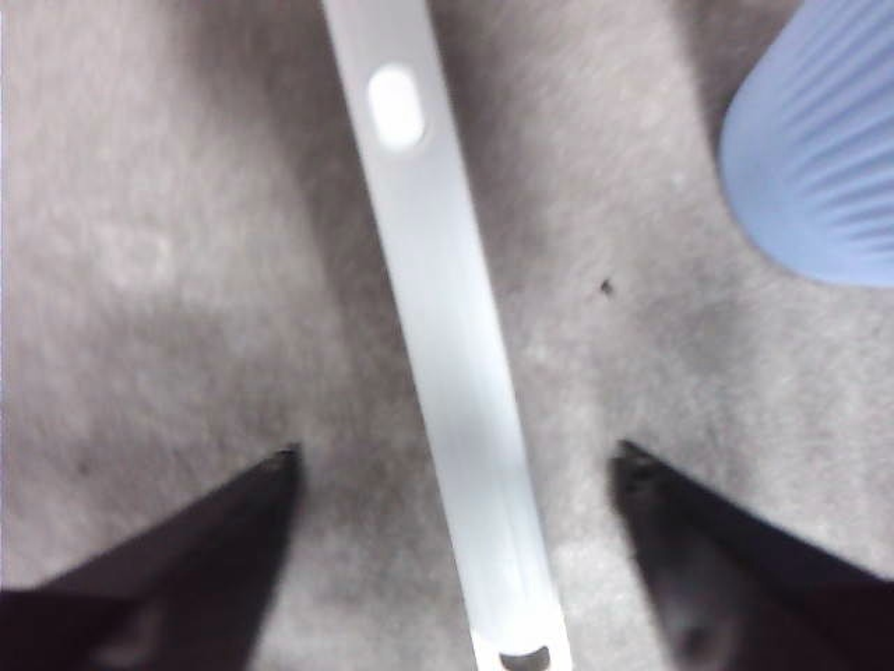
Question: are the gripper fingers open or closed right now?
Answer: They're open, with a clear gap between the two dark fingers.

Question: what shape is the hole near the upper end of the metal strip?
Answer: It's an oblong slot with rounded ends.

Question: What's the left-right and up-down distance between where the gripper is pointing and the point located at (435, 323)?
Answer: Jog 0.2 inches to the left and 1.2 inches up.

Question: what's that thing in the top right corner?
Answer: It's a blue, ribbed object that looks like a plastic cup, partly cut off by the frame.

